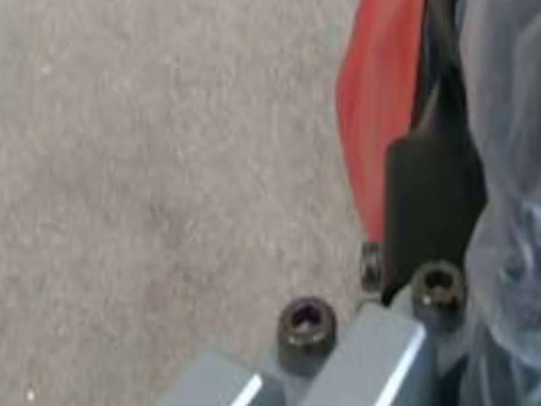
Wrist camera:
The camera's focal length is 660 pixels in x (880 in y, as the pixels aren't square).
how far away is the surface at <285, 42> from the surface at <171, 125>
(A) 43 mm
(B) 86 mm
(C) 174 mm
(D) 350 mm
B
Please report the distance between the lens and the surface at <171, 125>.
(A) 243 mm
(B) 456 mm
B
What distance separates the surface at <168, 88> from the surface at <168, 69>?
9 mm
